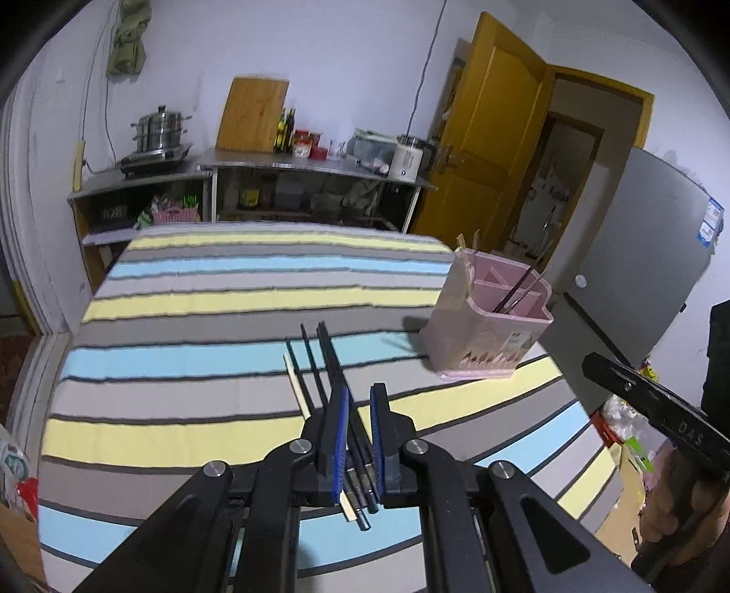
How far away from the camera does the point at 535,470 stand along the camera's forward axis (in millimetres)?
259

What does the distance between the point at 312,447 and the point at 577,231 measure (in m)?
3.245

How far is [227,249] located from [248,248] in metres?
0.040

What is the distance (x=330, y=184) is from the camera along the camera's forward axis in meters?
1.520

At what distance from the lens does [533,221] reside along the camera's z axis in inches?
127.13

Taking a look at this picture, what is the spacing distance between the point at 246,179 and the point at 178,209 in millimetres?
459

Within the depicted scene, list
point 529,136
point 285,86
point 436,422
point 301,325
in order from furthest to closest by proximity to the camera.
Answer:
point 529,136, point 285,86, point 301,325, point 436,422

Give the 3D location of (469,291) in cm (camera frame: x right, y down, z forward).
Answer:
(12.2, -3.1, 30.2)

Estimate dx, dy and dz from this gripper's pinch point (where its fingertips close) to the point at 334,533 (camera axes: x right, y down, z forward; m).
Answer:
(-0.023, 0.145, 0.054)

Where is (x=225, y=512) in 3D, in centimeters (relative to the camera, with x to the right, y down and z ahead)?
(-3.4, 4.8, 5.1)

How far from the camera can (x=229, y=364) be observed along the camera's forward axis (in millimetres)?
289

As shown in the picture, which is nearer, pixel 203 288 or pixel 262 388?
pixel 262 388

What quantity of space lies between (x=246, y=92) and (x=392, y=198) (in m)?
1.106

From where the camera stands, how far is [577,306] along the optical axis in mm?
941

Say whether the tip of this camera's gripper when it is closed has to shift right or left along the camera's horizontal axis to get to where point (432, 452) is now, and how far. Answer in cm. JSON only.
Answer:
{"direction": "right", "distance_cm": 2.1}

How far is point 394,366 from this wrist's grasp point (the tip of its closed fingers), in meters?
0.222

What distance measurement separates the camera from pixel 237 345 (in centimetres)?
31.1

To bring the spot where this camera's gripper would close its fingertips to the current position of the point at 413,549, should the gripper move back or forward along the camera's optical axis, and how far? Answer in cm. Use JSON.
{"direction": "forward", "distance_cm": 5.0}

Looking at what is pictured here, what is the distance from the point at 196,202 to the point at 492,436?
4.301 feet

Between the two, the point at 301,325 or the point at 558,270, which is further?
the point at 558,270

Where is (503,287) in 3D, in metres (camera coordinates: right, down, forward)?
(0.184, -0.041, 0.330)

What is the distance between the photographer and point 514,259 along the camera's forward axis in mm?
3139

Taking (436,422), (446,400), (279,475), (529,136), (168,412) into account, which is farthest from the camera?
(529,136)

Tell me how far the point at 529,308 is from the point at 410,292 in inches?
8.29

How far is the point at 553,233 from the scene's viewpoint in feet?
10.546

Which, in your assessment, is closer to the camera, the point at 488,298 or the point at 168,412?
the point at 168,412

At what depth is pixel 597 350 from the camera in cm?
85.5
